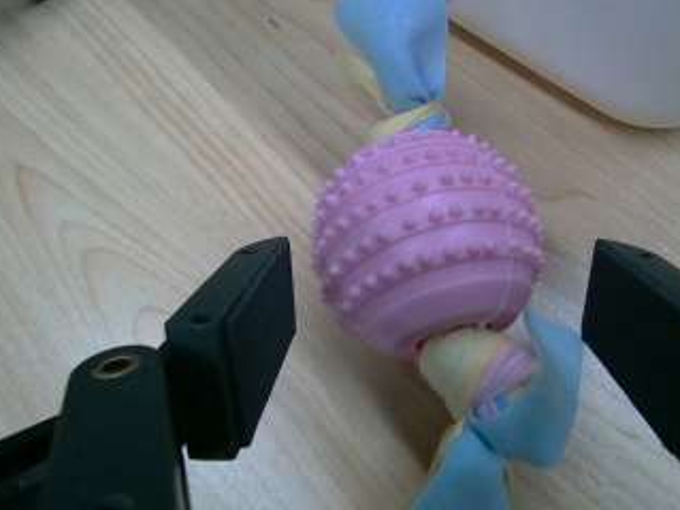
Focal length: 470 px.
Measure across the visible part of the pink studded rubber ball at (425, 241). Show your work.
Physical size ≈ 3.7 cm
Opposite edges: (391, 136), (454, 327)
Apparent size = √((454 - 391)² + (327 - 136)²) = 201 px
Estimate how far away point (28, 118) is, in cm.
17.1
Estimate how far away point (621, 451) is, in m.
0.126
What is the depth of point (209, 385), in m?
0.068
